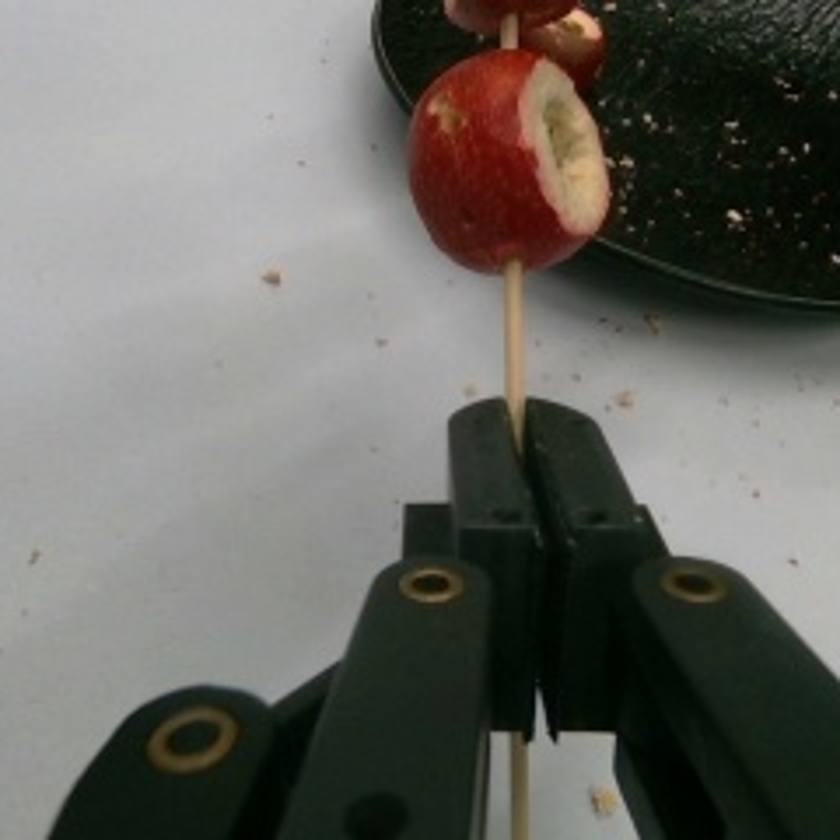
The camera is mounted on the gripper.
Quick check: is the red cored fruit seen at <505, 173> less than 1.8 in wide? Yes
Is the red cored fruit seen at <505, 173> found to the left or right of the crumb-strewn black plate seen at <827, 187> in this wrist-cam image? Left
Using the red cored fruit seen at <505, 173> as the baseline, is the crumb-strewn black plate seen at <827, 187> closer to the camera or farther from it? Farther
